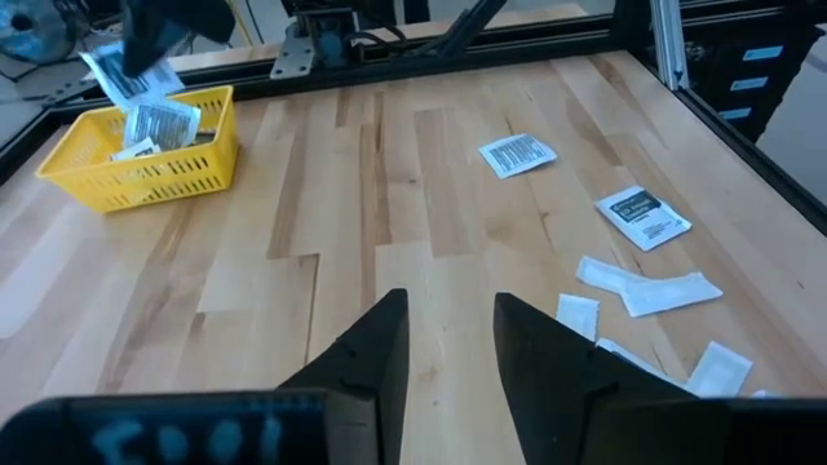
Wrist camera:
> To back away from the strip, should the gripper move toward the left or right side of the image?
Left.
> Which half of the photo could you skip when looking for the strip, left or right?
Left.
